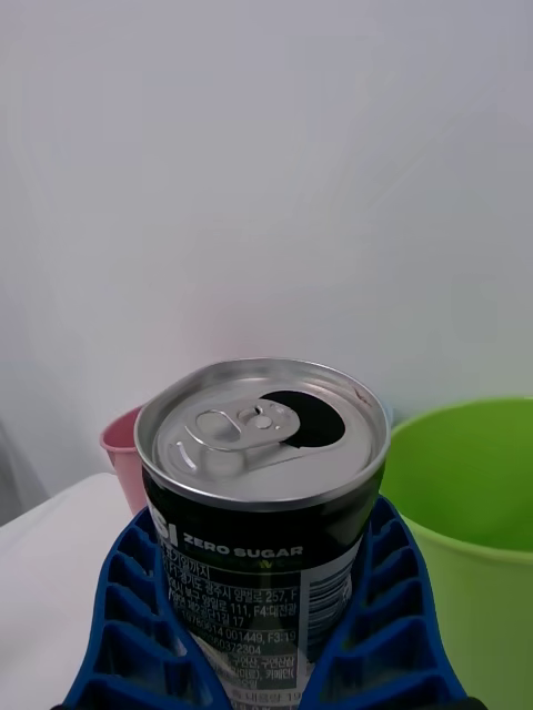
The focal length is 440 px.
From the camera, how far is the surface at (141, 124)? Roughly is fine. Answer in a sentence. The z-distance from the camera to the surface at (141, 124) is 49 cm.
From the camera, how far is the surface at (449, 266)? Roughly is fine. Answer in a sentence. The z-distance from the camera to the surface at (449, 266) is 33 cm.
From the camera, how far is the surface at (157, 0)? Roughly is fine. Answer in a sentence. The z-distance from the camera to the surface at (157, 0) is 41 cm.
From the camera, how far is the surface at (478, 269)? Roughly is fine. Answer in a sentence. The z-distance from the camera to the surface at (478, 269) is 32 cm.
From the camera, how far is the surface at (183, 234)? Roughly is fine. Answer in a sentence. The z-distance from the camera to the surface at (183, 234) is 51 cm.
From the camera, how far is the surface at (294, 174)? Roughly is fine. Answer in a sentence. The z-distance from the camera to the surface at (294, 174) is 39 cm.
